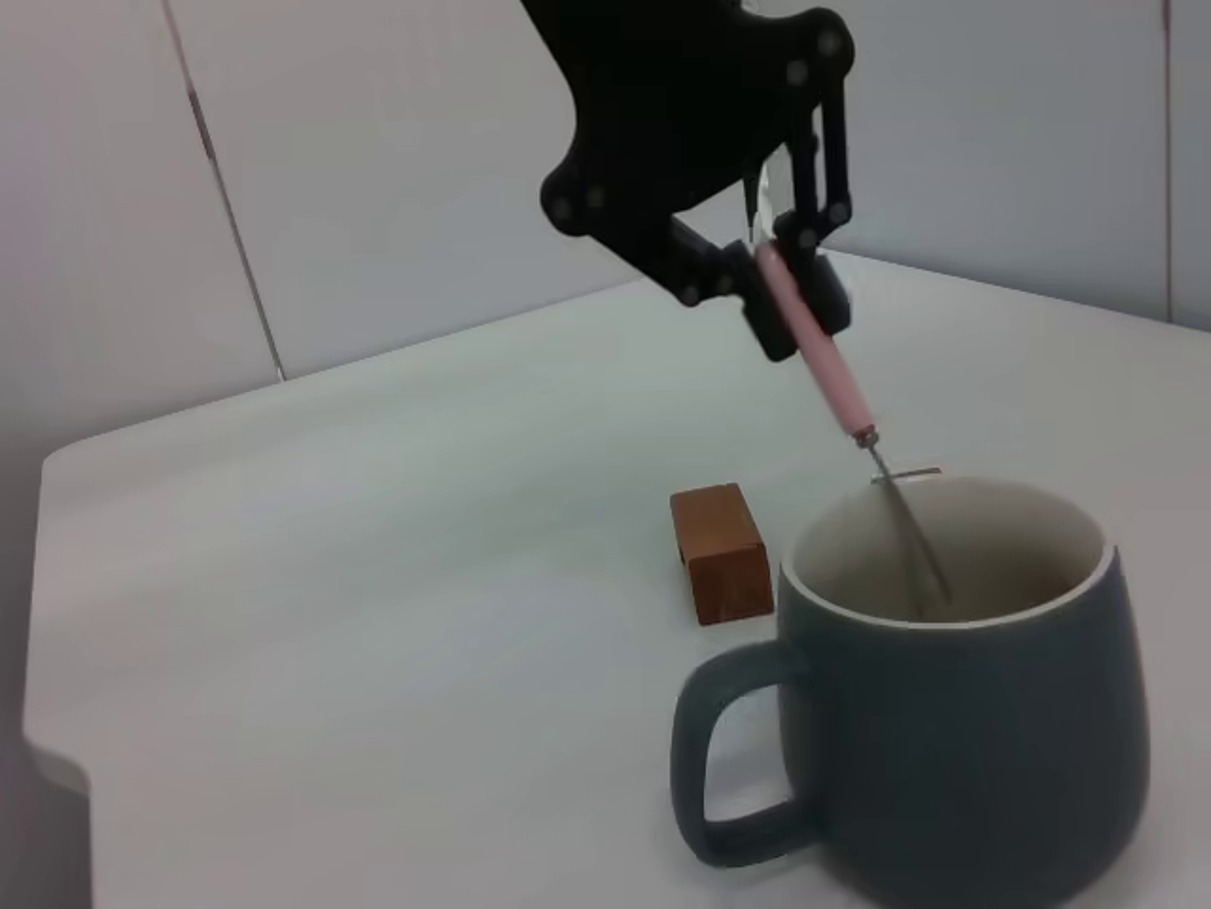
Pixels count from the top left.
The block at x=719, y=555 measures 3.0 cm across.
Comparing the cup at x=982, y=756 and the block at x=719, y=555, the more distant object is the block.
